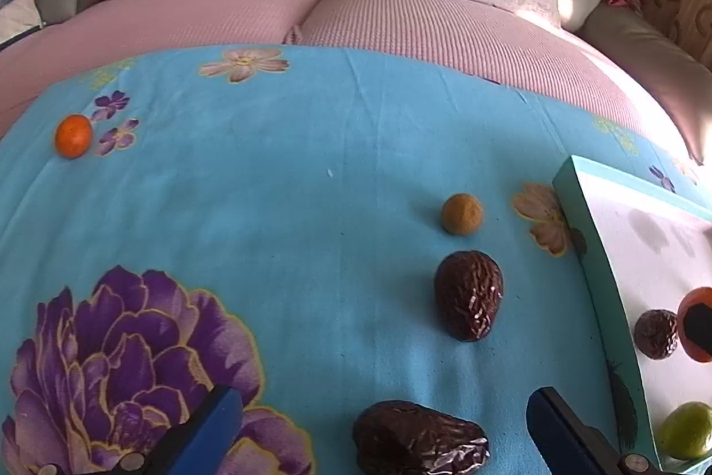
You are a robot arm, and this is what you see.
Is the wrinkled dark fruit at [469, 295]'s pixel x-coordinate greater than half the image width?
yes
In the OpenGL convention, where the camera looks down the negative z axis, which object has a z value nearer to zero, the tan ball or the dark date?
the dark date
To centre the wrinkled dark fruit at [469, 295] in a zoomed-in view, which direction should the view window pan, left or right?
right
In the OpenGL convention, where the camera looks down the negative z axis, which object has the more negative z value, the dark date or the tan ball?
the tan ball
